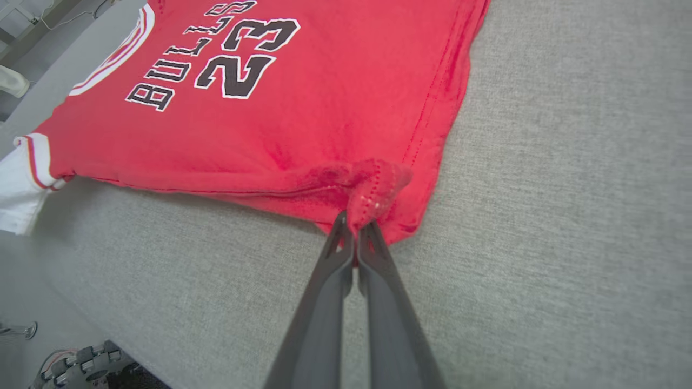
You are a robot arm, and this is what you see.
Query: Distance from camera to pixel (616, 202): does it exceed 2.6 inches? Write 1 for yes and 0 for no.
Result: 1
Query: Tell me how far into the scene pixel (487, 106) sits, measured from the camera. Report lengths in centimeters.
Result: 15.0 centimeters
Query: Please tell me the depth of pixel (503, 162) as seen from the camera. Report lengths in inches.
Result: 5.4 inches
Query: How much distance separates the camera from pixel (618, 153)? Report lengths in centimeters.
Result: 12.3 centimeters
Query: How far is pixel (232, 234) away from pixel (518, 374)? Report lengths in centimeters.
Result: 16.6 centimeters
